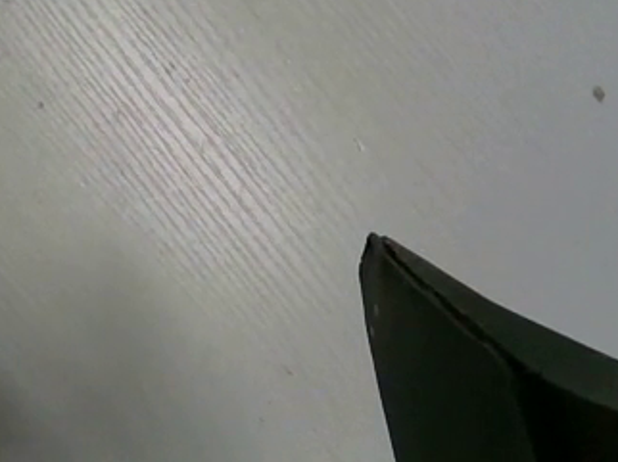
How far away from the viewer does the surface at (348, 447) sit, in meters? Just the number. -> 0.310
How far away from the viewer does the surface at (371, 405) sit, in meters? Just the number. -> 0.313
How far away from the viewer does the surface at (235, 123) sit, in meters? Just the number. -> 0.297
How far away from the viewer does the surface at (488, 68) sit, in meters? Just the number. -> 0.329
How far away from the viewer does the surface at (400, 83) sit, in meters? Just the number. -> 0.317
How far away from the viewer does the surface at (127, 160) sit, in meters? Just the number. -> 0.285
